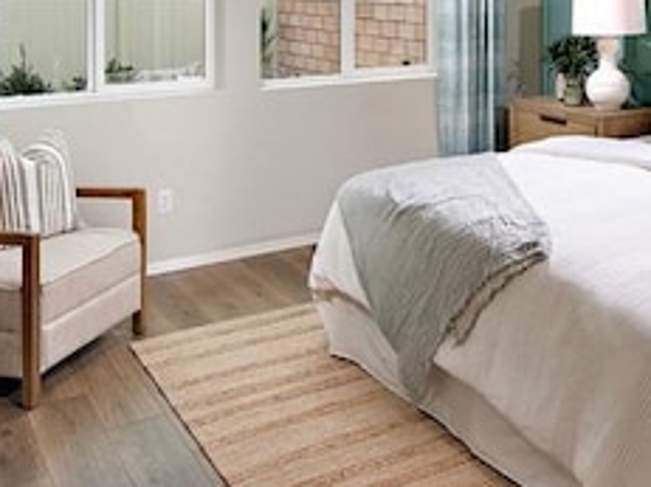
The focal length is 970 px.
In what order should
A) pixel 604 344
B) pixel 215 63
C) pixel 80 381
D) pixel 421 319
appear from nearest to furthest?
pixel 604 344, pixel 421 319, pixel 80 381, pixel 215 63

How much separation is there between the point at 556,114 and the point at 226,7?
5.85ft

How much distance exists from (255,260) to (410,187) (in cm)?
193

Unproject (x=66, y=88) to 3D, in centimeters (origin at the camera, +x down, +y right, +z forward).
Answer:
(-74, -119, 476)

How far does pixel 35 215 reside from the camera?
12.4ft

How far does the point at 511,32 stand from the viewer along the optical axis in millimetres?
5685

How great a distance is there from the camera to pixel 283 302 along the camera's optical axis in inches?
174

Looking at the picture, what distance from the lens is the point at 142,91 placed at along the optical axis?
4.84 m

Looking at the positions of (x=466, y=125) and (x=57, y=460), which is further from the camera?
(x=466, y=125)

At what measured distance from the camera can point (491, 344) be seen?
2.69 m

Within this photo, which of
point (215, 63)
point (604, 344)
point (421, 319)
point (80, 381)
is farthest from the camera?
point (215, 63)

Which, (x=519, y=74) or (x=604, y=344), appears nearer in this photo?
(x=604, y=344)

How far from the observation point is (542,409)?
8.12ft

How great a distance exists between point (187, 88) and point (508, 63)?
1.93 meters

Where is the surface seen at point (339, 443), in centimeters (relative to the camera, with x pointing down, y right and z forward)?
(60, 6, 308)

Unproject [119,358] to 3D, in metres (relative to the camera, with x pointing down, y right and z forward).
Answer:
(0.42, -0.74, 3.87)

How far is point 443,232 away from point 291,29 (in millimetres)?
2590

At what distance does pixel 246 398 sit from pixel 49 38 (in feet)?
7.14

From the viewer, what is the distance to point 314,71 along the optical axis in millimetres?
5342

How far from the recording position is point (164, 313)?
4343mm

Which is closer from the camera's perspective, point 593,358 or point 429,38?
point 593,358

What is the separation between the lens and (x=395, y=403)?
10.9 feet

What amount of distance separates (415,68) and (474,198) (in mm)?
2706
